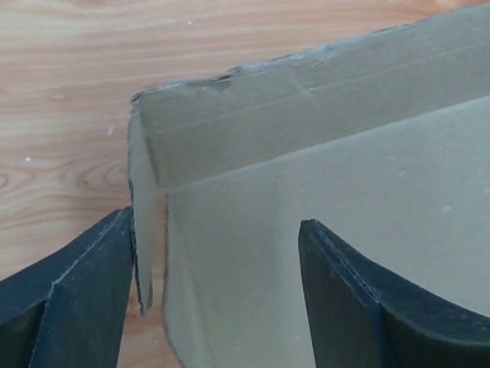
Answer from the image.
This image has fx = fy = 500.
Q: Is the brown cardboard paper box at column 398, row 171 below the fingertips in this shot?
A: No.
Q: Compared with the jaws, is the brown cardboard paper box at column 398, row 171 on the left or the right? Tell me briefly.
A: That's right.
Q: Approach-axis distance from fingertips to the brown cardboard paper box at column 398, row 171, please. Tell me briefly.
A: Approx. 57 mm.
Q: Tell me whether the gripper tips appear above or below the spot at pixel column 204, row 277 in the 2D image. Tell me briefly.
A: In the 2D image, the gripper tips are above the spot at pixel column 204, row 277.
